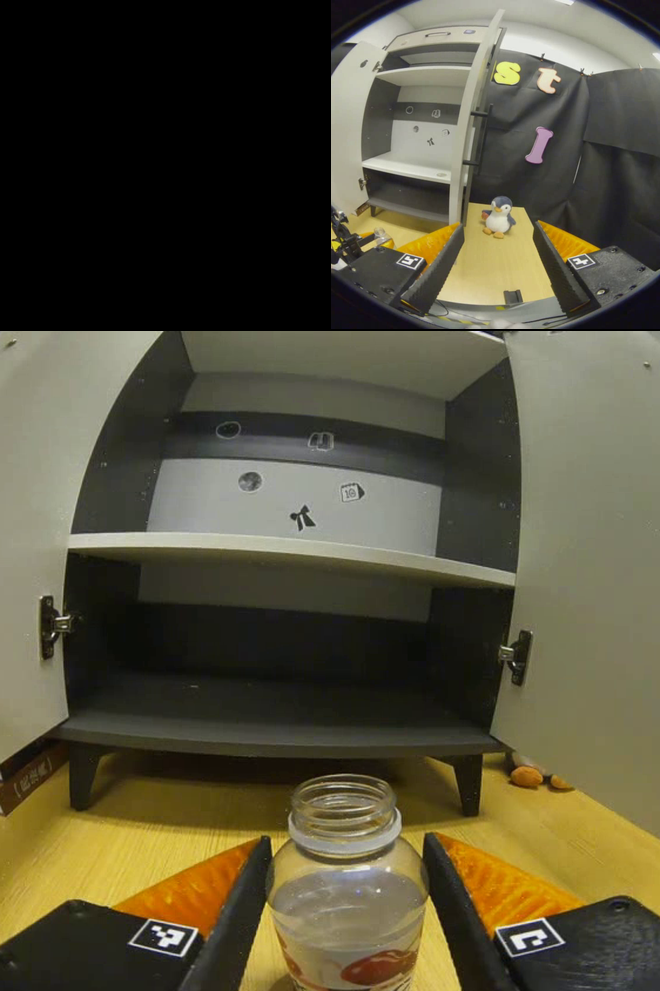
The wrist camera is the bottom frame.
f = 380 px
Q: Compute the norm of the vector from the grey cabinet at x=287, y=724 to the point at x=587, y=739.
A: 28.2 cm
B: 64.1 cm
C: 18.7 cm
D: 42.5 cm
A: A: 28.2 cm
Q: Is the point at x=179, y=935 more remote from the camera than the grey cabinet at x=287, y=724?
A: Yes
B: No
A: B: No
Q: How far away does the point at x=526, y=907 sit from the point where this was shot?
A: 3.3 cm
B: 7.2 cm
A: B: 7.2 cm
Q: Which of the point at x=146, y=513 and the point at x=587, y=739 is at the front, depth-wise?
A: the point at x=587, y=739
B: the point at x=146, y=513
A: A: the point at x=587, y=739
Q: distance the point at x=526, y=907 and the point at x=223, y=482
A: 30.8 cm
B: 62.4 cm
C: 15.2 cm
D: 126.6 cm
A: B: 62.4 cm
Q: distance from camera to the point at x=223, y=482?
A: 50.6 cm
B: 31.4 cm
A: A: 50.6 cm
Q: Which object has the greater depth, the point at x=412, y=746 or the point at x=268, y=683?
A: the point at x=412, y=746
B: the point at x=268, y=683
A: B: the point at x=268, y=683
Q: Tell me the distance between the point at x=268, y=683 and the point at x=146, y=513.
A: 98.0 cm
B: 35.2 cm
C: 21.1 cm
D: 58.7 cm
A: B: 35.2 cm
